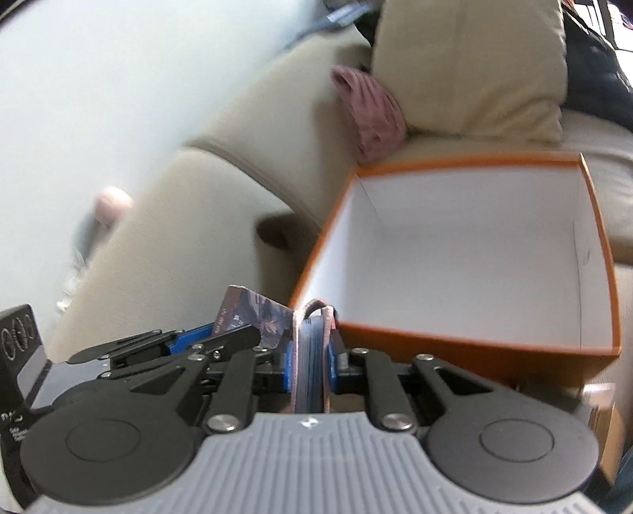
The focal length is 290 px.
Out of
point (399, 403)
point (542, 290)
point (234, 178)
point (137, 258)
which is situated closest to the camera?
point (399, 403)

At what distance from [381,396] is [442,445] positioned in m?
0.021

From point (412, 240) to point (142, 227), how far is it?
40.1 cm

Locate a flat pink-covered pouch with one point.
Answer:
(311,356)

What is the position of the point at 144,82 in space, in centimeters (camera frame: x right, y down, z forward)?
(-37.7, -41.7, 49.7)

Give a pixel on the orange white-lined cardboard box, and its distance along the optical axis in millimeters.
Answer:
(475, 344), 175 millimeters

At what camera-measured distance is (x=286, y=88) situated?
53.1cm

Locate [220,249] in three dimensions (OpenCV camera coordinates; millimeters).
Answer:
(-138, -25, 436)

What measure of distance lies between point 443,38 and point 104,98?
696mm

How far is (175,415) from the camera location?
0.057m

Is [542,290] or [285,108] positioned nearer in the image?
[542,290]

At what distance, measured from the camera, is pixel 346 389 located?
86 millimetres

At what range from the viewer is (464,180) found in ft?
0.981

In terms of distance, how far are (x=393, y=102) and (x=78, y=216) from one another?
26.01 inches

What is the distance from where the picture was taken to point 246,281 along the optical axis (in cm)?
45.3

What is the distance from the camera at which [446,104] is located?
431 millimetres

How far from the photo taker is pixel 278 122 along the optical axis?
51.0cm

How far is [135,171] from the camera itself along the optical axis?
1.736 ft
